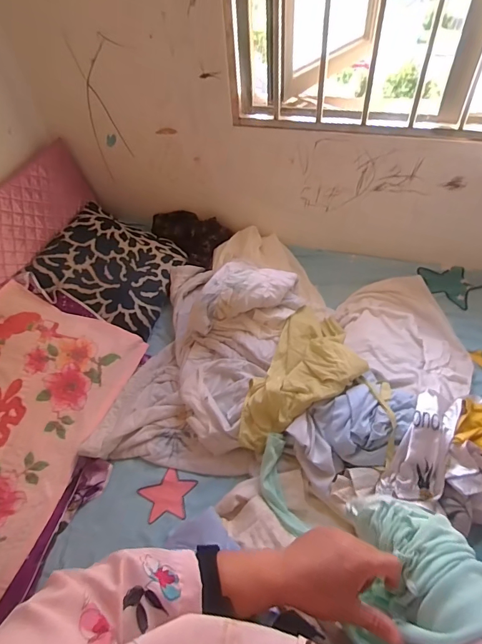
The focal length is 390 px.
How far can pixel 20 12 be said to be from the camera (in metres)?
1.224

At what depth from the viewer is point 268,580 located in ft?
1.187

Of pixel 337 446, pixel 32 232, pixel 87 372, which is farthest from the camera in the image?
pixel 32 232

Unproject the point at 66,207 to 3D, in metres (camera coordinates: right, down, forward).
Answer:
(-0.657, -0.431, 1.467)

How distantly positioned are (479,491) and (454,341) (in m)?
0.453

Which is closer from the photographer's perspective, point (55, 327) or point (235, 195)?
point (55, 327)

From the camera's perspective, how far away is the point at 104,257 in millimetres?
1342

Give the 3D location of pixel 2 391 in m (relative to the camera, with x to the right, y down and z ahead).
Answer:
(-0.619, 0.179, 1.013)

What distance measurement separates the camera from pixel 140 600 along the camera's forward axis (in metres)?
0.336

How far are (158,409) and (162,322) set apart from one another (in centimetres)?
34.2

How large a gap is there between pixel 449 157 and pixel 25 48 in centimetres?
137.7

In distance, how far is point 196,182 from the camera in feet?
4.623

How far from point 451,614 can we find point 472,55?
3.698ft

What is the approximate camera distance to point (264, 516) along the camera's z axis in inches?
34.41

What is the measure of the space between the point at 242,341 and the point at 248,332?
32mm

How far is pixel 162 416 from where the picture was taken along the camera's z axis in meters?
1.079

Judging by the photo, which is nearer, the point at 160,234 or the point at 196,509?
the point at 196,509

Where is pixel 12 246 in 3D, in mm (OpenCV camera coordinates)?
(-742, -244, 1264)

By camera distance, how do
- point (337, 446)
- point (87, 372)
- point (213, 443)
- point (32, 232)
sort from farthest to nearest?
point (32, 232), point (87, 372), point (213, 443), point (337, 446)

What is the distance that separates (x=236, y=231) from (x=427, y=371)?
82.5 centimetres

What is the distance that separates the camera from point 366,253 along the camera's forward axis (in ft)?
4.445

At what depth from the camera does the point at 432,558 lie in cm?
38.9

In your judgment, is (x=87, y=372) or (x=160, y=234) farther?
(x=160, y=234)
